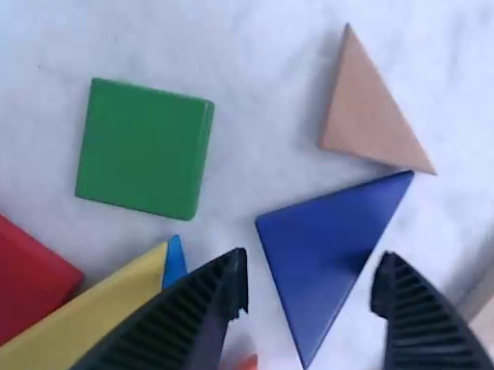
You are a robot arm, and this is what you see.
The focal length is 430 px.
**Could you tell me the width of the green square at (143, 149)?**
Best guess: 1.4in.

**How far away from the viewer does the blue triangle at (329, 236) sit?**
Maybe 5.1in.

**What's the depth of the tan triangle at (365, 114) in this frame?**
About 4.7in from the camera.

